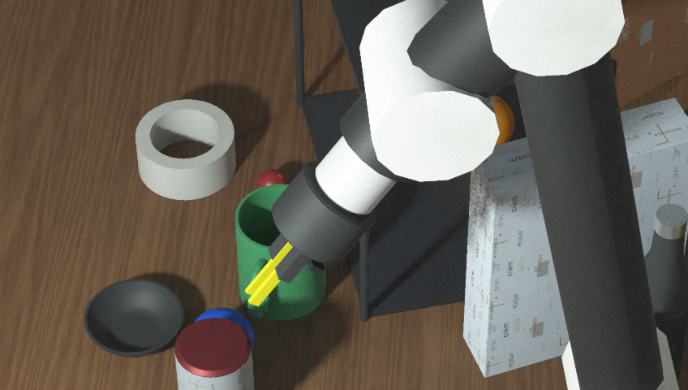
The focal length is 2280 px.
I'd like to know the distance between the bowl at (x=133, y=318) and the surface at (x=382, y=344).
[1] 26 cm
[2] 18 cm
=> 1
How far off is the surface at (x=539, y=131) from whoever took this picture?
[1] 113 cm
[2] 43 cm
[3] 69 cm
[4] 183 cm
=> 4
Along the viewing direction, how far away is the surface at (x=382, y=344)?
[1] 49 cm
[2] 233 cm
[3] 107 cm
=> 2
